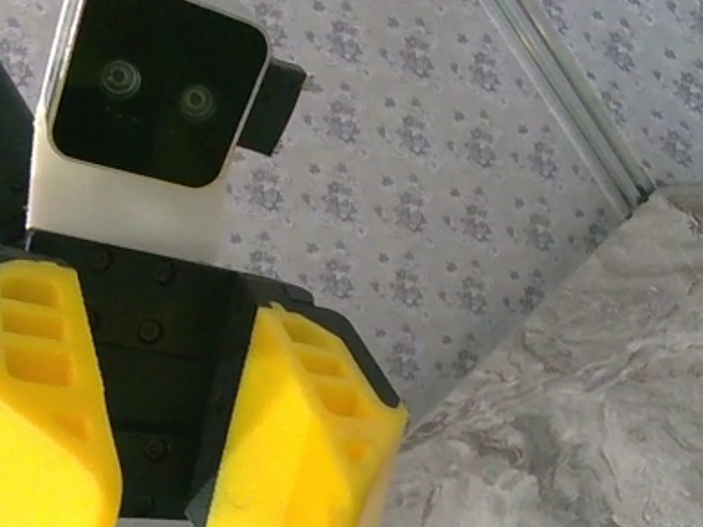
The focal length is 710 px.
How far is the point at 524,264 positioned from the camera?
0.892 m

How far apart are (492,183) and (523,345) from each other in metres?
0.209

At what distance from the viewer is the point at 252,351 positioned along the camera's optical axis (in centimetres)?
16.1

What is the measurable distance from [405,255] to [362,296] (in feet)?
0.233

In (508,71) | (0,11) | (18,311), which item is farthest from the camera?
(508,71)

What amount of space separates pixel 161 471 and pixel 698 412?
48.3 centimetres

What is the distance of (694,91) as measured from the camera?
764 millimetres

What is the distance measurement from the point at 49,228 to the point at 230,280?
46 mm

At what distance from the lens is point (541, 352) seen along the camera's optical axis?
0.738 m

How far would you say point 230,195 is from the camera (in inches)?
29.85

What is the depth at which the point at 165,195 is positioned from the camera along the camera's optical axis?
6.76 inches

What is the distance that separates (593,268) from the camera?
80.7 cm

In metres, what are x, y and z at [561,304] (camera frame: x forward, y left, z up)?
(0.789, -0.223, -0.045)

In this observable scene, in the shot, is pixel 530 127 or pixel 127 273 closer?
pixel 127 273

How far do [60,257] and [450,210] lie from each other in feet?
2.358

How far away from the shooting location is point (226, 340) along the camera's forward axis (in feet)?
0.579

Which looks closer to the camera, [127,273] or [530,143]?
[127,273]

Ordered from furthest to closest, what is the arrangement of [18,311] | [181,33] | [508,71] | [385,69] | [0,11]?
[508,71] → [385,69] → [0,11] → [181,33] → [18,311]

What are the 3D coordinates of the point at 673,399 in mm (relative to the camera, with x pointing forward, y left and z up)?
(573, -249, -107)

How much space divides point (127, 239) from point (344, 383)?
0.066 meters

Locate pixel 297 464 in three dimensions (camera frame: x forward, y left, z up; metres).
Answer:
(0.132, 0.010, -0.039)

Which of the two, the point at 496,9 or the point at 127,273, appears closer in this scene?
the point at 127,273

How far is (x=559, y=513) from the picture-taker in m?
0.544
